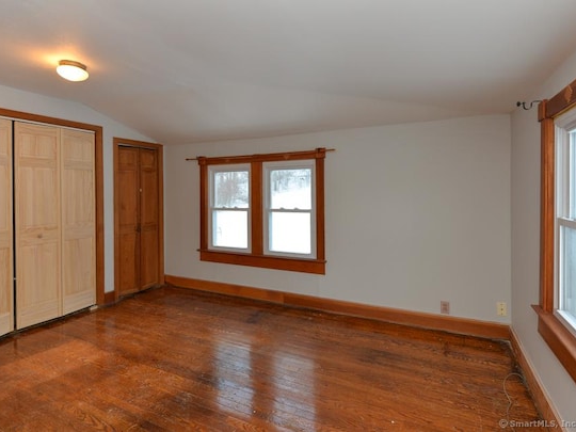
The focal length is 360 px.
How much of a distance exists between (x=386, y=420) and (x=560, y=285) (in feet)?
4.25

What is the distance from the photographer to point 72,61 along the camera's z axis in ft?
8.84

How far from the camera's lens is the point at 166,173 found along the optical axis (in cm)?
523

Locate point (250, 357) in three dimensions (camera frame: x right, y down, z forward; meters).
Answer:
(-0.32, 1.19, 2.99)

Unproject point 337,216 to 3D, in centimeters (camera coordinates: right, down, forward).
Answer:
(56, 0, 410)

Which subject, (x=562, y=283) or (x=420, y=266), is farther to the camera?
(x=420, y=266)

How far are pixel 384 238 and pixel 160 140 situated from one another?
332 centimetres

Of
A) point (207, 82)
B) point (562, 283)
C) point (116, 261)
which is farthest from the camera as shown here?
point (116, 261)

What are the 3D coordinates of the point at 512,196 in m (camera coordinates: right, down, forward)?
(1.96, -0.17, 3.25)

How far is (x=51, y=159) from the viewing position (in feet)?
12.0

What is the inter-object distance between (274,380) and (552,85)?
2616 millimetres

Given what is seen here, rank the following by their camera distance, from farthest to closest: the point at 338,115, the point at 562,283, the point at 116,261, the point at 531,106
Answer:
the point at 116,261, the point at 338,115, the point at 531,106, the point at 562,283

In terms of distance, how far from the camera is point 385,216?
3842 millimetres

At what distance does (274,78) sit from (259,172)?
181cm

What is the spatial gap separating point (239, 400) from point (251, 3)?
233cm

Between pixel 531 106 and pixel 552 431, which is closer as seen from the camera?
pixel 552 431

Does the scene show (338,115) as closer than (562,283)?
No

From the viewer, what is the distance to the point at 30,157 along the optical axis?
11.3 feet

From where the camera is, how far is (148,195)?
5032 millimetres

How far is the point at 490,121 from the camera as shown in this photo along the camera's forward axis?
336 centimetres

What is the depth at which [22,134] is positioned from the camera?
338 cm

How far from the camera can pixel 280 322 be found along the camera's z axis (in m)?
3.83

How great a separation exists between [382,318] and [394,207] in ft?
3.90
